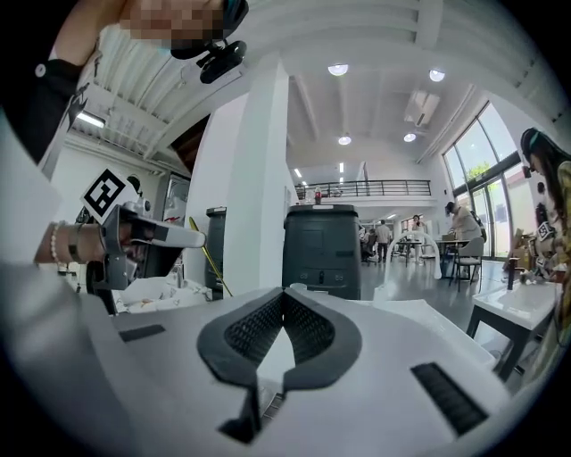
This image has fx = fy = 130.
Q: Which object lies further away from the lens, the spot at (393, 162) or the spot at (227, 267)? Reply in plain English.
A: Between the spot at (393, 162) and the spot at (227, 267), the object deeper in the scene is the spot at (393, 162).
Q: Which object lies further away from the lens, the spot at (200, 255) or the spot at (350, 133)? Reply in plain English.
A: Between the spot at (200, 255) and the spot at (350, 133), the object deeper in the scene is the spot at (350, 133).
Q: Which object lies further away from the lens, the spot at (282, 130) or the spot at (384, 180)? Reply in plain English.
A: Between the spot at (282, 130) and the spot at (384, 180), the object deeper in the scene is the spot at (384, 180).
